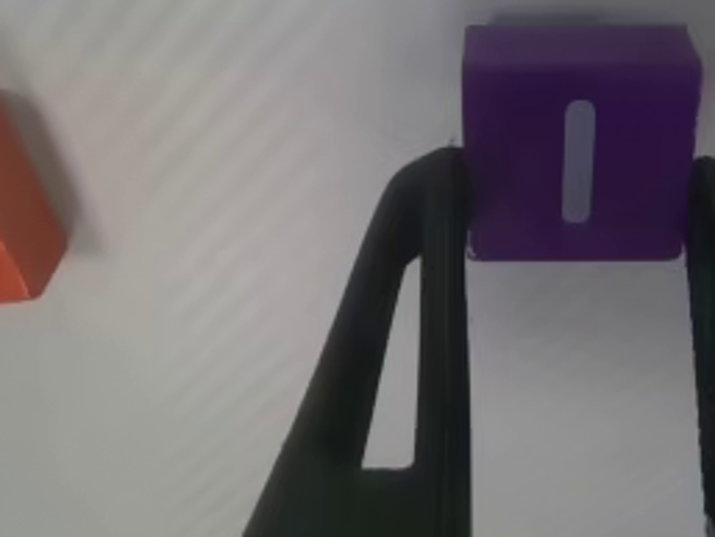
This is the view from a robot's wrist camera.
[request] please estimate depth for the spot at pixel [477, 221]
1: 124 millimeters 2: 217 millimeters
[reply] 1
[request] Which object lies further away from the lens, the spot at pixel [326, 396] or the spot at pixel [268, 1]?
1: the spot at pixel [268, 1] 2: the spot at pixel [326, 396]
[reply] 1
[request] Compare the spot at pixel [338, 109] with the spot at pixel [446, 221]: which one is closer to the camera?
1: the spot at pixel [338, 109] 2: the spot at pixel [446, 221]
[reply] 2
[request] does the camera sit more than 300 millimeters from the spot at pixel [516, 468]
1: Yes 2: No
[reply] 2
